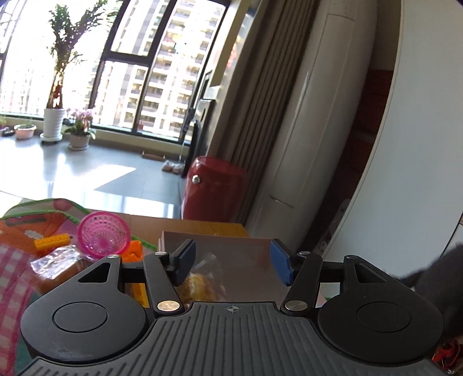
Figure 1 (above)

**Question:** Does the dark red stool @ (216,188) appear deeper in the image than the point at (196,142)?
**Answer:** no

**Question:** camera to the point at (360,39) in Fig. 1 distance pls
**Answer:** Roughly 27.6 inches from the viewpoint.

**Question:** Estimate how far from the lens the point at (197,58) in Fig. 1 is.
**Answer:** I'd say 93.8 inches.

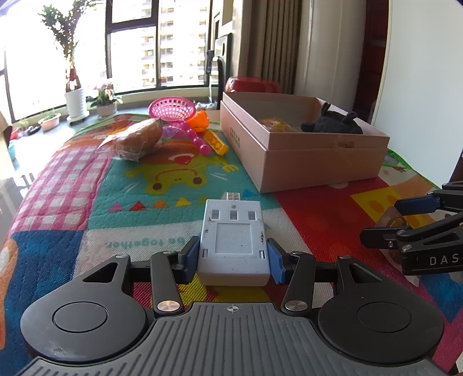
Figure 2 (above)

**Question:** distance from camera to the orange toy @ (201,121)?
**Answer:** Somewhere near 13.1 inches.

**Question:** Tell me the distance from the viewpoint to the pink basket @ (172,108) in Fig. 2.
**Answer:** The pink basket @ (172,108) in Fig. 2 sits about 13.5 inches away.

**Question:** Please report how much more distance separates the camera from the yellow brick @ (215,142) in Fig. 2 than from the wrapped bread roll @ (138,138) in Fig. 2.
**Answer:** Estimated 2.3 inches.

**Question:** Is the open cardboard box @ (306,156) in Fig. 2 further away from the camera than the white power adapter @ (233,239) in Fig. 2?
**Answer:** yes

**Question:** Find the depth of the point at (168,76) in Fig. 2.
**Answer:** 98.2 inches, roughly.

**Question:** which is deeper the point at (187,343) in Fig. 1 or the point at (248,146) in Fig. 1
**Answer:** The farther one is the point at (248,146) in Fig. 1.

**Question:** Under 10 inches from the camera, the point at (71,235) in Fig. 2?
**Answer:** yes

